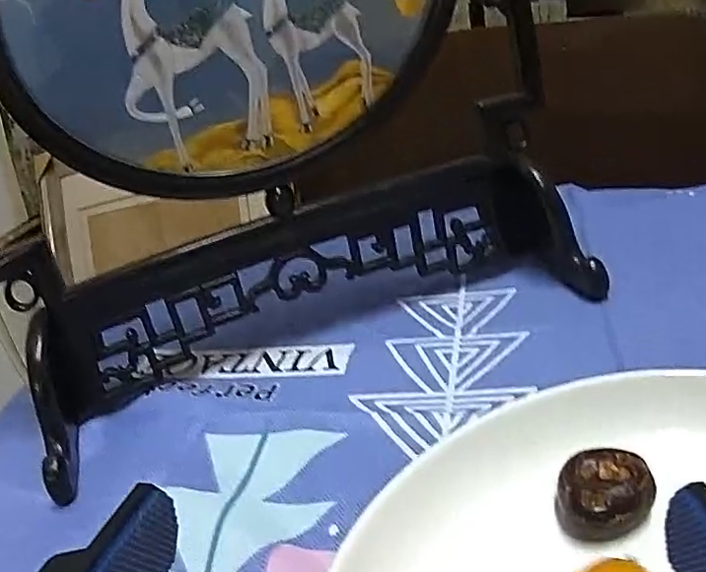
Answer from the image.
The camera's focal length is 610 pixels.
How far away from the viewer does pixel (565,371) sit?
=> Pixel (565,371) sits about 12.9 inches away.
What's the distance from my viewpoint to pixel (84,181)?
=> 49.1 inches.
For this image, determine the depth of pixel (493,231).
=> 17.4 inches.
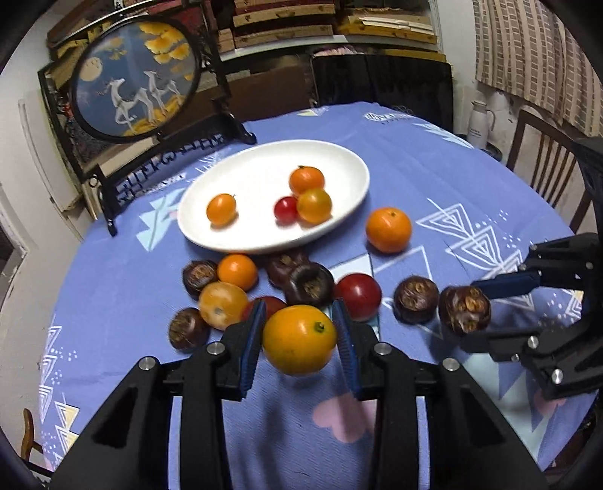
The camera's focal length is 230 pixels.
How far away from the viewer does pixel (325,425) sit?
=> Pixel (325,425) sits about 4.8 inches away.
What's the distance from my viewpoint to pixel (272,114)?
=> 42.5 inches.
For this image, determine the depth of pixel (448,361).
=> 2.5 inches.
